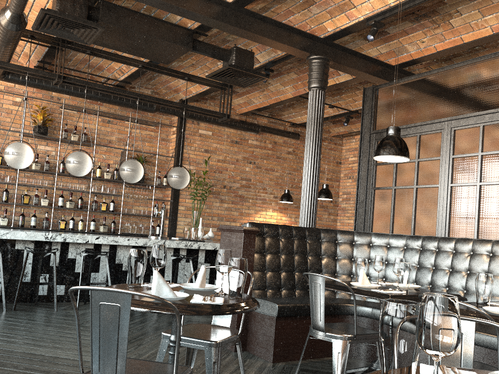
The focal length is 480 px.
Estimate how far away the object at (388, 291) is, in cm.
344.4
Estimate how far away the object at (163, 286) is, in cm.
230.4
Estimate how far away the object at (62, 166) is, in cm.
805.2
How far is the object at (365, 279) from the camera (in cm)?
366.7
